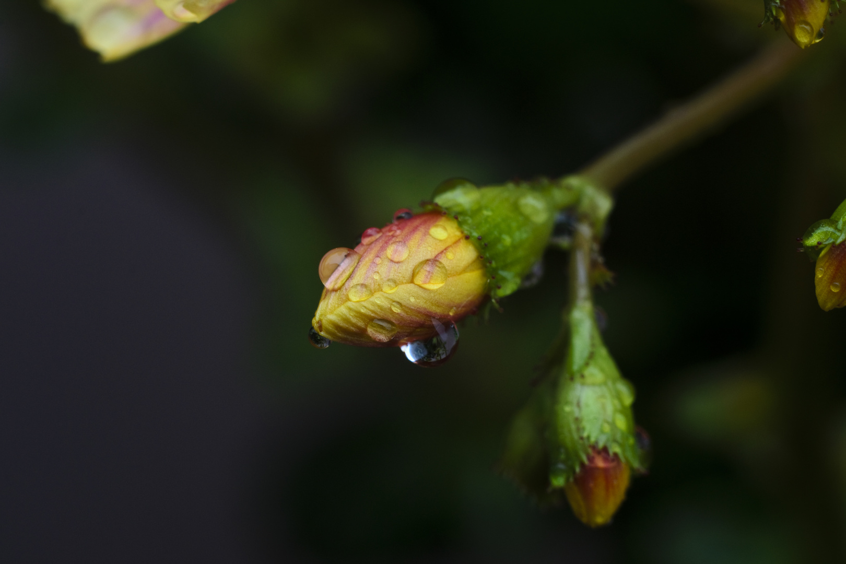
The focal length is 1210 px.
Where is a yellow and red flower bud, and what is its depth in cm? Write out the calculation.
Position in the image: (399, 282)
Edges: (311, 322), (477, 251)
Span in pixels = √((477 − 311)² + (322 − 251)²) = 181 px
True span ≈ 1.0 cm
Distance = focal length × true span / span in pixels = 1210 × 1.0 / 181 = 6.7 cm
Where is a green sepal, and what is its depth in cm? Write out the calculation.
Position in the image: (589, 403)
Edges: (578, 471), (588, 300)
Span in pixels = √((588 − 578)² + (471 − 300)²) = 171 px
True span ≈ 1.1 cm
Distance = focal length × true span / span in pixels = 1210 × 1.1 / 171 = 7.8 cm
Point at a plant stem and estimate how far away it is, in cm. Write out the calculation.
Position in the image: (694, 115)
Edges: (595, 181), (799, 49)
Span in pixels = √((799 − 595)² + (181 − 49)²) = 243 px
True span ≈ 1.8 cm
Distance = focal length × true span / span in pixels = 1210 × 1.8 / 243 = 9.0 cm
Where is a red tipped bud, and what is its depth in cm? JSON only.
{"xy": [598, 488], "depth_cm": 7.4}
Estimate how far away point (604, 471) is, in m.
0.074
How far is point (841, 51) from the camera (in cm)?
9.4
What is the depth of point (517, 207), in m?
0.076
